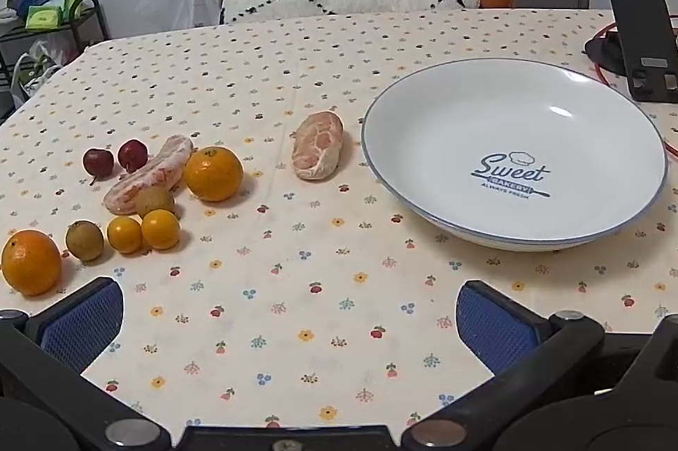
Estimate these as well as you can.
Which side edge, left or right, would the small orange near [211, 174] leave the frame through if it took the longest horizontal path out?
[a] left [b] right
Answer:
[b]
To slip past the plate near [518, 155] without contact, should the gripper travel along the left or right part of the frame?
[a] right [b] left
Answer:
[b]
